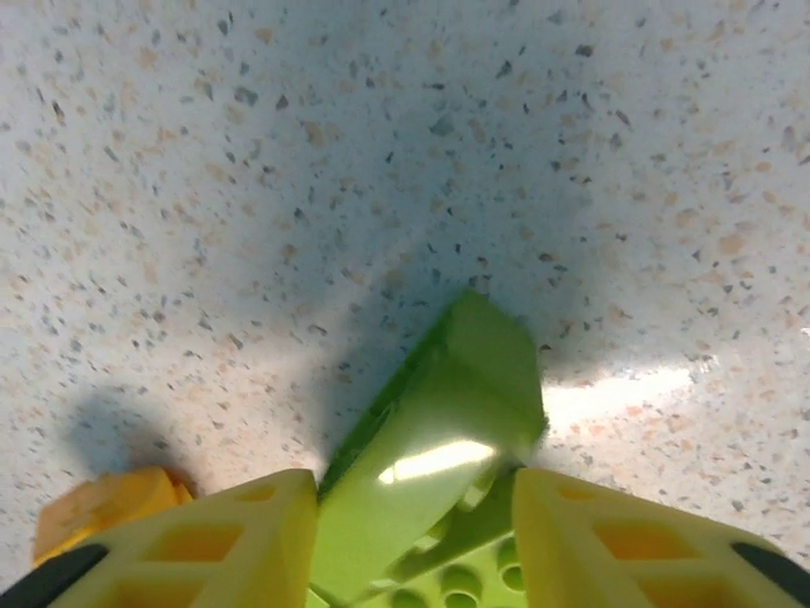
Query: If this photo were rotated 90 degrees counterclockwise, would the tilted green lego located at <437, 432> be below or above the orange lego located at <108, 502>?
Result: above
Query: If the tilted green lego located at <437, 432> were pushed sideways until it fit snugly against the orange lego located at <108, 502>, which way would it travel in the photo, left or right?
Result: left
